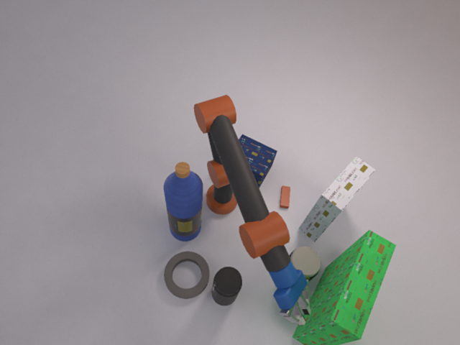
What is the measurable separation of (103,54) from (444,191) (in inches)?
50.40

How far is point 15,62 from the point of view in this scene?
1.232 m

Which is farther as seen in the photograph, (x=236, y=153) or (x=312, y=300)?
(x=312, y=300)

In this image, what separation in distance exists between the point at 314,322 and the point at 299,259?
0.159 meters

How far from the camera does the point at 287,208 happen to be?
3.356 ft

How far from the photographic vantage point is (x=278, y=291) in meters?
0.695

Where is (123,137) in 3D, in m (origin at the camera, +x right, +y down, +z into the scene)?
(-0.340, -0.112, 1.107)

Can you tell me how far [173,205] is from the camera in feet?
2.514

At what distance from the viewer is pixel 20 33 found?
131.2 cm

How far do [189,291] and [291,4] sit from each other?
1.328 m

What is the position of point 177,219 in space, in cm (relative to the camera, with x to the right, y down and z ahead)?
(-12.4, 11.2, 82.4)

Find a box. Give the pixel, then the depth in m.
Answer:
(336,198), 0.816 m

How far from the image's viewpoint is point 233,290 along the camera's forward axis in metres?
0.765

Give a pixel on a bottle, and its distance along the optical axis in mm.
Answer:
(184,203), 748 mm

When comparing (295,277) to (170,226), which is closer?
(295,277)

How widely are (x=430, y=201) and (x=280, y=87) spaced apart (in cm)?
63.4

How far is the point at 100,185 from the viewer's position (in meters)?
1.013

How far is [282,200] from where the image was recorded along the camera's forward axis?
1.024 m

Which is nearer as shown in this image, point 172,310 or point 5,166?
point 172,310
